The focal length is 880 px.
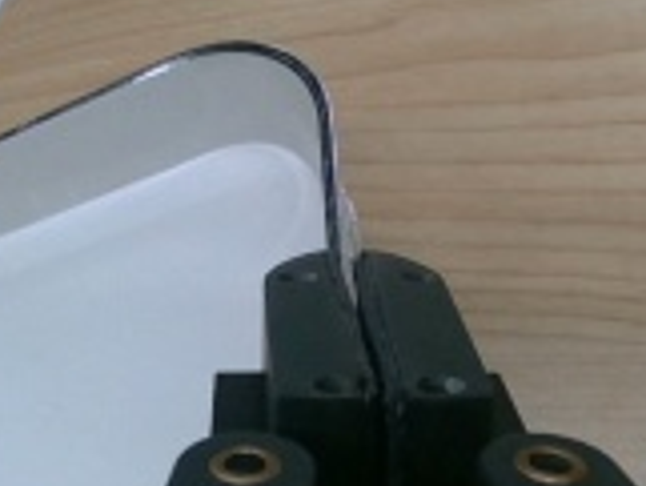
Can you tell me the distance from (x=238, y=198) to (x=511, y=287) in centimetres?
6.3

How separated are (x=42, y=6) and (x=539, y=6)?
0.156 m

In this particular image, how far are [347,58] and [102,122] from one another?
5.8cm

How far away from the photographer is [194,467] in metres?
0.069

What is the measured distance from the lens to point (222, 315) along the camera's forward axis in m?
0.170

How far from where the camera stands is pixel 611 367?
0.460ft

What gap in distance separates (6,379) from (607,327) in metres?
0.120

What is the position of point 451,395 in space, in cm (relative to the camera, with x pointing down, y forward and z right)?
(1.3, 7.6, 1.1)

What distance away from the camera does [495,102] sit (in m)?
0.182

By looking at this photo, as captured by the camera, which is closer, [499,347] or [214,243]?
[499,347]

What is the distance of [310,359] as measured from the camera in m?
0.083

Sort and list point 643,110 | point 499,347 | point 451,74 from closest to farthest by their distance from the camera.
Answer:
point 499,347 → point 643,110 → point 451,74

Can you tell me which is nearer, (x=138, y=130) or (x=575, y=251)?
(x=575, y=251)

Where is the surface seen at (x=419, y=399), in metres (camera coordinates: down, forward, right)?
(0.014, 0.076, 0.008)

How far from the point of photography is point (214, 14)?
9.24 inches

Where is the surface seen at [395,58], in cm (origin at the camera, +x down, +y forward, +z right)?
(-4.2, 20.0, 1.6)

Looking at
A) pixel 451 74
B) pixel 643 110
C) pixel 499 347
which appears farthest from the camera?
pixel 451 74

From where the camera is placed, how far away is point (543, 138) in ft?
0.566

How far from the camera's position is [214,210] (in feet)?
0.616

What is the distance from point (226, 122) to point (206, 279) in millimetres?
38

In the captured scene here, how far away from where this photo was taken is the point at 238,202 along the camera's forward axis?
0.186 m

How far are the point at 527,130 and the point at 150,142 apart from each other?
3.23 inches

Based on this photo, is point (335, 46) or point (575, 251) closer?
point (575, 251)
